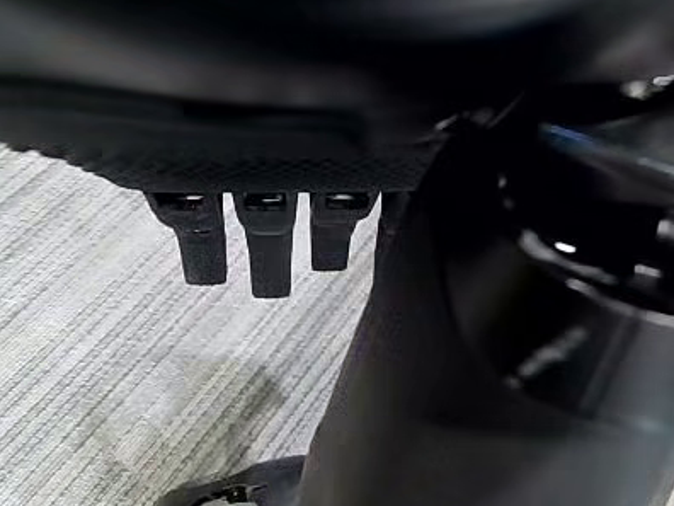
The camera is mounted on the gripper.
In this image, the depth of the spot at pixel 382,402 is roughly 7.4 centimetres.
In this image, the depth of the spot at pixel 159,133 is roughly 6.7 centimetres.
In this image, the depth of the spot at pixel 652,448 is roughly 6.2 centimetres.
